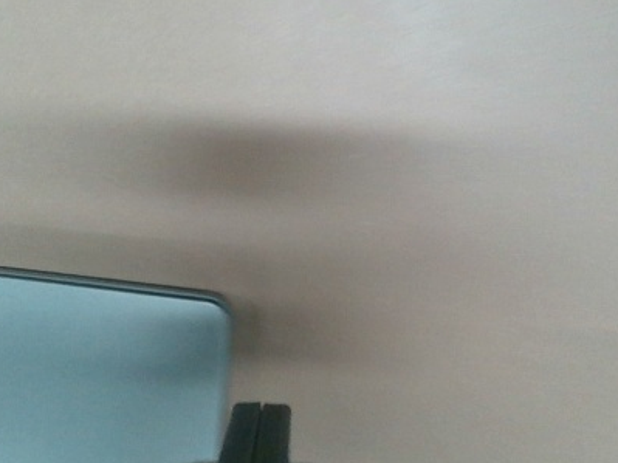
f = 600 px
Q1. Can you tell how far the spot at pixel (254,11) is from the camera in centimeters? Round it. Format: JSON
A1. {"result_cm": 25}

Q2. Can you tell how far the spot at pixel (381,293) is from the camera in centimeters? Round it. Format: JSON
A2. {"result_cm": 28}

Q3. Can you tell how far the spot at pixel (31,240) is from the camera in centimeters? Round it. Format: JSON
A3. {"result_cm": 27}

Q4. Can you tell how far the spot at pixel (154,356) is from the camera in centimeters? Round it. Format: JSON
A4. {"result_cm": 28}

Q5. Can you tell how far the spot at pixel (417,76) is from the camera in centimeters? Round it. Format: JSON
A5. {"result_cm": 25}

